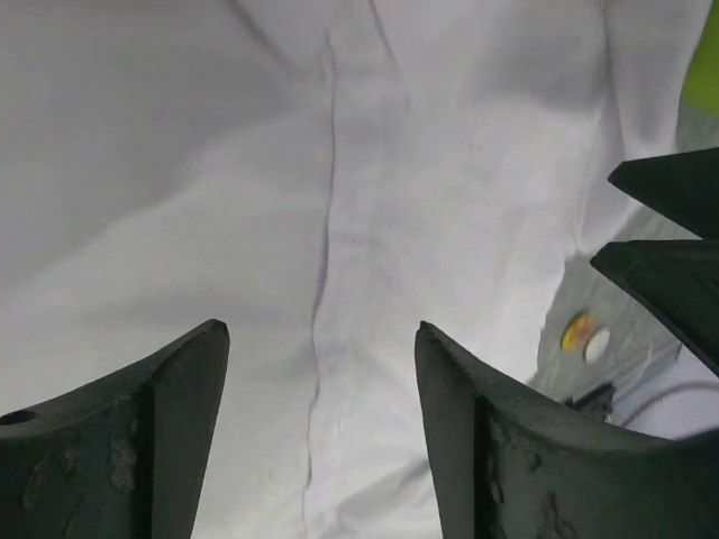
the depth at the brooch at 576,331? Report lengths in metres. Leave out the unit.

0.495

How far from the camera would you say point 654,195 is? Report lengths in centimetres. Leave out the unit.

25.6

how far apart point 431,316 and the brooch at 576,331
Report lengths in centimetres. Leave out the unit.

22.9

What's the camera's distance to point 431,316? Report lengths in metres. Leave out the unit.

0.343

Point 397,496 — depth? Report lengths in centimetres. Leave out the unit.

41.7

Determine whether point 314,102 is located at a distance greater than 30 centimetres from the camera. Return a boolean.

False

